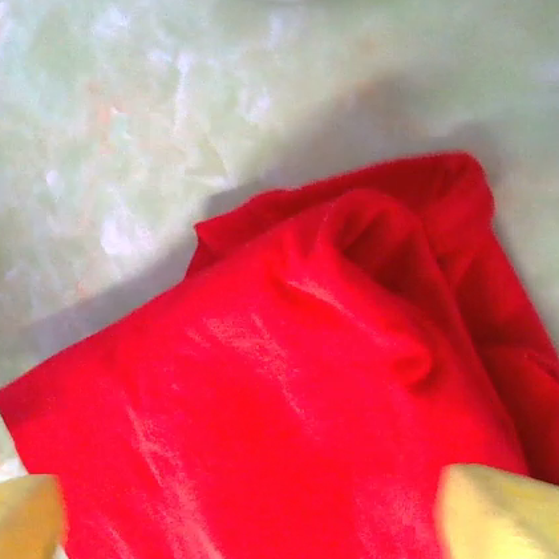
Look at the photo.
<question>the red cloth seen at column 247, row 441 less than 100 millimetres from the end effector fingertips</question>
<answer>Yes</answer>
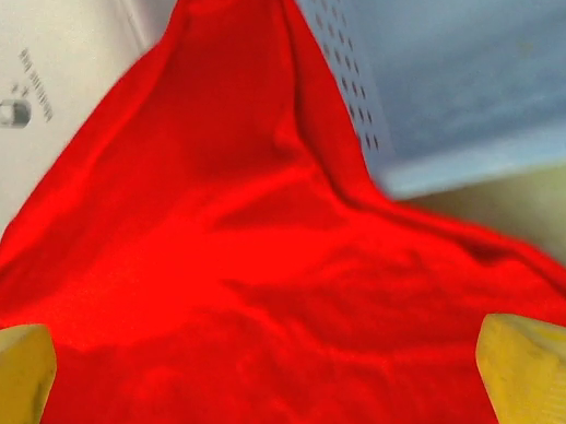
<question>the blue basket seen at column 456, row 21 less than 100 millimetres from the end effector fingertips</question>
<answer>No</answer>
